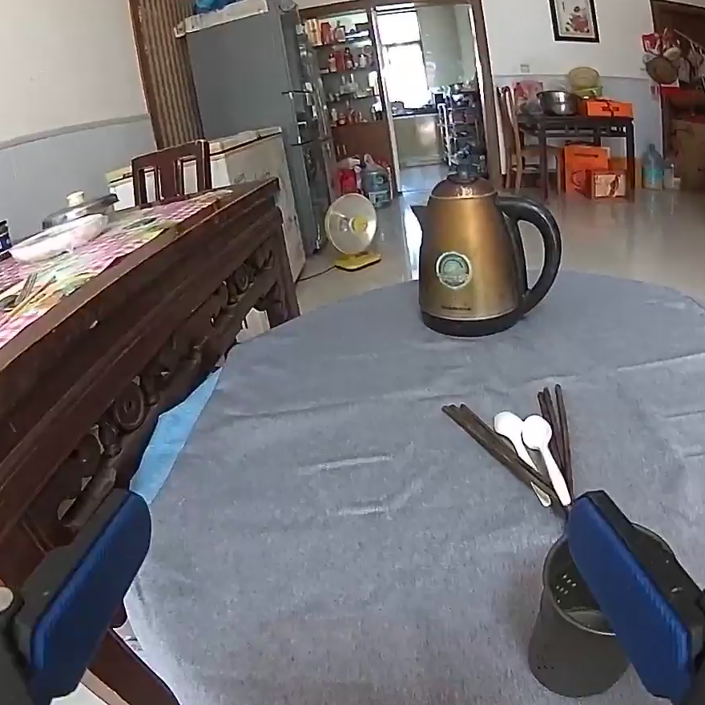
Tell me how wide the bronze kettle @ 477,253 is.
I'd estimate 8.9 inches.
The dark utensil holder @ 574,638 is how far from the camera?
Roughly 8.3 inches.
